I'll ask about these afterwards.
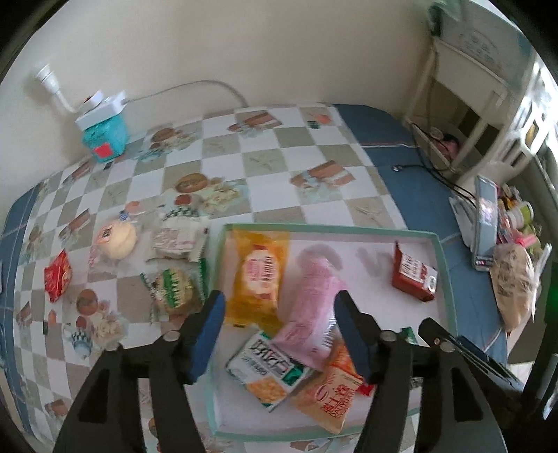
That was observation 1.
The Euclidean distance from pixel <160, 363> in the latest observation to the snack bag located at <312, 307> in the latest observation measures 14.8 cm.
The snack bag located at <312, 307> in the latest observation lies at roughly 18.5 cm from the camera.
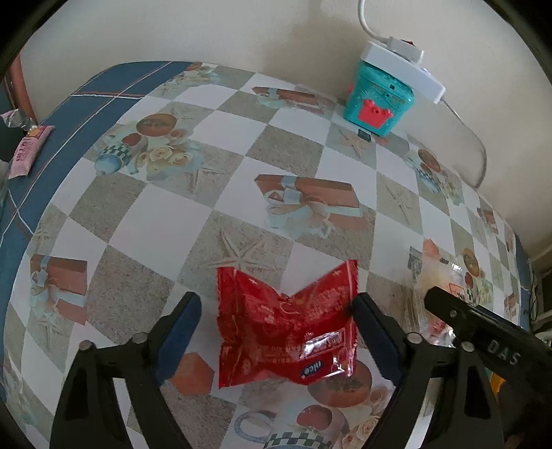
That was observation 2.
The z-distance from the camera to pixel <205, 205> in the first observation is 28.2 cm.
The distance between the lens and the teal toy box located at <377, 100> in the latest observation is 20.3 cm.
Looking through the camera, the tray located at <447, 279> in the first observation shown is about 21.9 cm away.
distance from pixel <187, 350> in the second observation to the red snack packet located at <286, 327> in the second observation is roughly 6.9 cm
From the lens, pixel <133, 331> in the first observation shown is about 19.8 cm away.
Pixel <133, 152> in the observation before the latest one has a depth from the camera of 33.8 cm.
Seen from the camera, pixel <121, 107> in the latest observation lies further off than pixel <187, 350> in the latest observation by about 8.1 cm.
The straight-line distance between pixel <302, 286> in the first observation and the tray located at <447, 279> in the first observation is 20.5 cm.
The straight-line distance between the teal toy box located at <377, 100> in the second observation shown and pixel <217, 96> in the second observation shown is 20.6 cm.
